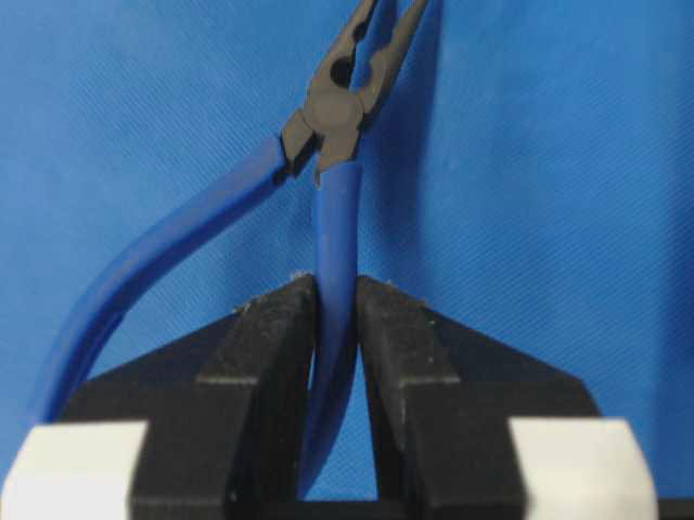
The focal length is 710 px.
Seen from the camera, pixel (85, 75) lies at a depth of 192 mm.
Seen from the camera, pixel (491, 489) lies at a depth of 77 mm.
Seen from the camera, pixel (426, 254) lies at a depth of 184 mm.
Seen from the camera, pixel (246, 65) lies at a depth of 186 mm.
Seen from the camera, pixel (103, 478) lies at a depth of 75 mm.
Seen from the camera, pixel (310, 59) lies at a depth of 184 mm.
